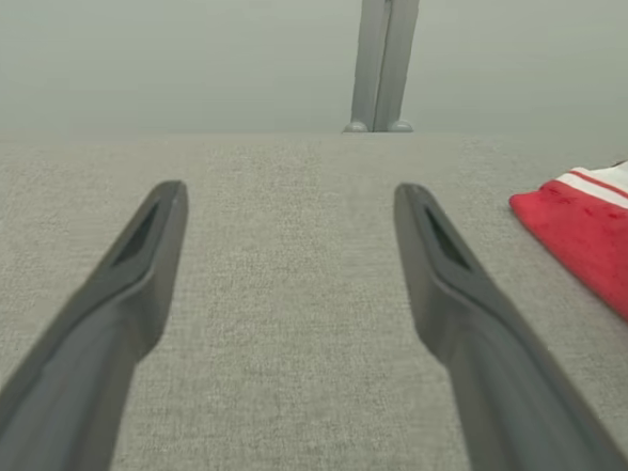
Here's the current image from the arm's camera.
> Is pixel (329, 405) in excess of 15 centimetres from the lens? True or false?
true
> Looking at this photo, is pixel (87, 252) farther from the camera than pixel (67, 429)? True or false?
true
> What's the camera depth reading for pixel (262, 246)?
Approximately 31.4 centimetres.
